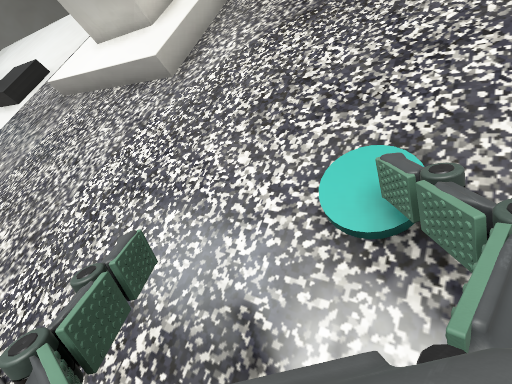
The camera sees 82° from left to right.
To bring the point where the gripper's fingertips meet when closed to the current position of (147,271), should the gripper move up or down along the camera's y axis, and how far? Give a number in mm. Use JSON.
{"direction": "down", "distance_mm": 33}

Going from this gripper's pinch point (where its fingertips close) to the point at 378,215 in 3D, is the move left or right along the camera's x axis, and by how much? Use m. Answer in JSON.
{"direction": "right", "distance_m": 0.073}

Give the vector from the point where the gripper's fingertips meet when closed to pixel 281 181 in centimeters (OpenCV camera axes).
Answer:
(1.9, -2.1, 7.1)

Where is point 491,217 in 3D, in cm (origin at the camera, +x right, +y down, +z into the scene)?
(7.6, 0.8, 9.5)

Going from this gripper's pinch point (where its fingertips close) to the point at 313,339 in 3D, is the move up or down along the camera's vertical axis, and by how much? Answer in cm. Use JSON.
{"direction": "down", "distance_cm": 7.2}

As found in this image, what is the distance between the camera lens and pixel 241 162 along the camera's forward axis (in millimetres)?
275

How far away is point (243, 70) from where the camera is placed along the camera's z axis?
0.368 m

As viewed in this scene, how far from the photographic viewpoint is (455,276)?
15.3 centimetres

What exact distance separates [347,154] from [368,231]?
64 mm

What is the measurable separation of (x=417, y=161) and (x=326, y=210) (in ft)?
0.212

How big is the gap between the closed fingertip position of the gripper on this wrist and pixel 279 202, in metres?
0.062

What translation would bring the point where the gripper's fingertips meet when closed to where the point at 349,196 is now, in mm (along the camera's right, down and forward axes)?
(60, -9, 24)

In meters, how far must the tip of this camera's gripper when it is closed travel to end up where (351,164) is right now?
0.082

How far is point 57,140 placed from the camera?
52.7cm

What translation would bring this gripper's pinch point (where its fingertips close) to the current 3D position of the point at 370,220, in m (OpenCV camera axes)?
(0.068, 0.005, 0.009)

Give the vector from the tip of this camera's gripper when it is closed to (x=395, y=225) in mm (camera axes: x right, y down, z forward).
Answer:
(79, 7, 1)

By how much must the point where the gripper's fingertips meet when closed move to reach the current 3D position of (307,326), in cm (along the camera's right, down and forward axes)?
(2.8, 6.7, 0.1)

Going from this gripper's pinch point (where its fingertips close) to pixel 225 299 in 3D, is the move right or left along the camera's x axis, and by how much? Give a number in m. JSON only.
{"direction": "left", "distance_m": 0.023}

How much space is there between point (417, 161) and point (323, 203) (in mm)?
64

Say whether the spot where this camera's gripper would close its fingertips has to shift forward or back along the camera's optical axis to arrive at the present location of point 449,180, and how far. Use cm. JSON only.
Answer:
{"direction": "back", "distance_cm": 5.4}
